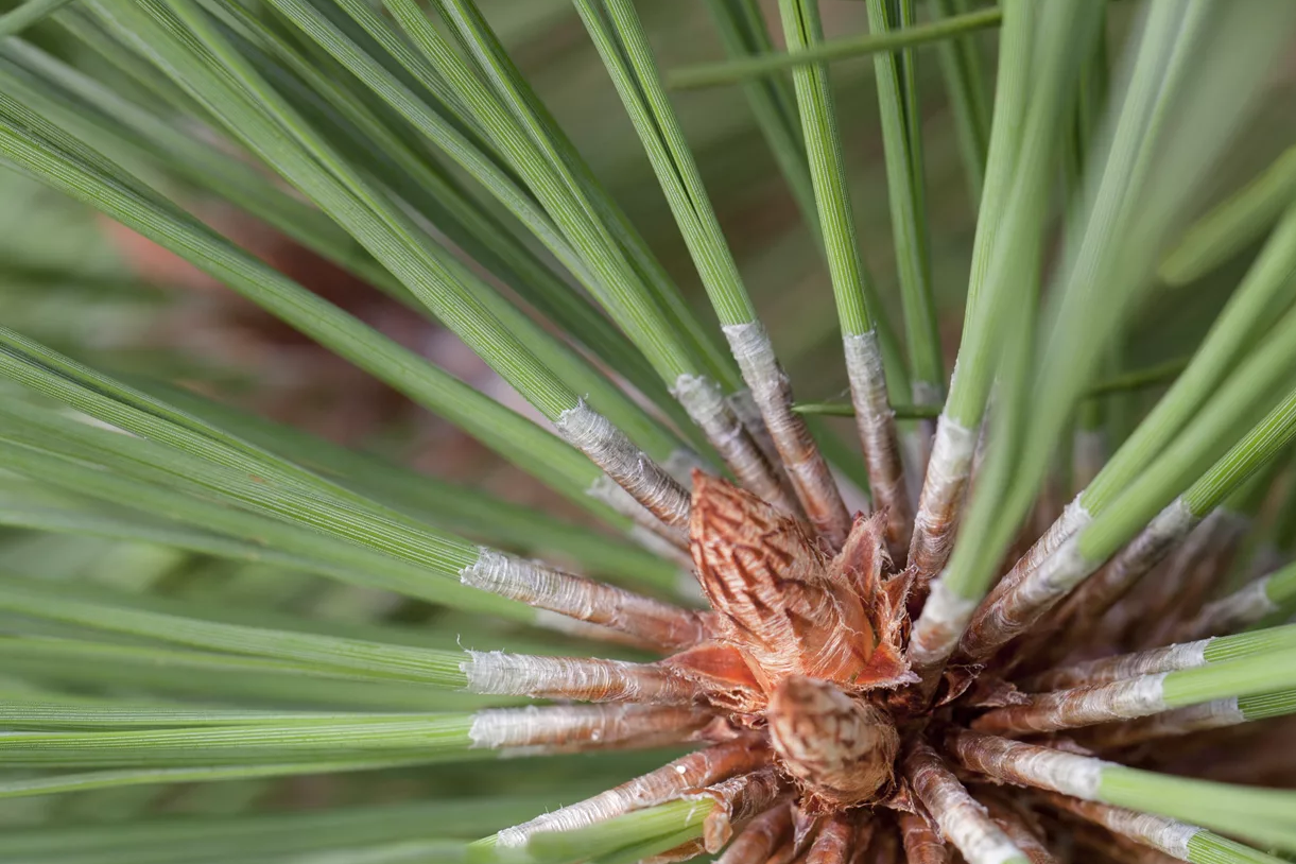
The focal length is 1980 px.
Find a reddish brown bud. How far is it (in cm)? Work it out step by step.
Location: (775, 589)
Edges: (695, 479), (851, 680)
Size in the image = √((851 − 695)² + (680 − 479)²) = 254 px
Actual size ≈ 1.3 cm
Distance from the camera = focal length × actual size ÷ size in the image = 1980 × 1.3 ÷ 254 = 10.1 cm
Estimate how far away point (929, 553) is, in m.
0.104
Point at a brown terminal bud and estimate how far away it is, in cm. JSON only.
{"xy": [832, 740], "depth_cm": 9.6}
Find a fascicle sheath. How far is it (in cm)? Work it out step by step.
Location: (643, 789)
Edges: (497, 841), (763, 746)
Size in the image = √((763 − 497)² + (841 − 746)²) = 282 px
Actual size ≈ 1.5 cm
Distance from the camera = focal length × actual size ÷ size in the image = 1980 × 1.5 ÷ 282 = 10.5 cm
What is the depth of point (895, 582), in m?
0.104
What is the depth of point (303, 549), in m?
0.107
